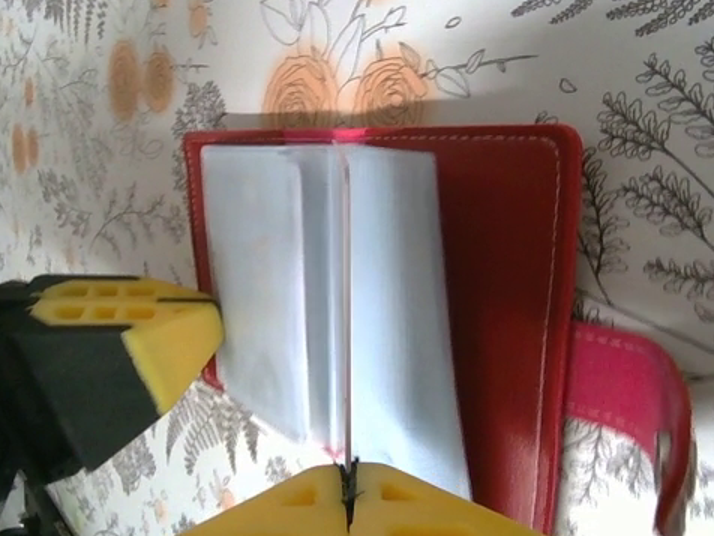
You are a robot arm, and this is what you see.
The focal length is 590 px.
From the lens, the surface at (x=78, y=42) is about thirteen inches away.
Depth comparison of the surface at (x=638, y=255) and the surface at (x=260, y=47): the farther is the surface at (x=260, y=47).
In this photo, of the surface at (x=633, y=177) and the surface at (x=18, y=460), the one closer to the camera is the surface at (x=633, y=177).
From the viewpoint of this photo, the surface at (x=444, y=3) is six inches away.
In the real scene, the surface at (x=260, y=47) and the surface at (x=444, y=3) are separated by three inches, point to point.
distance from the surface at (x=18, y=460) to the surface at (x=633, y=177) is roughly eight inches
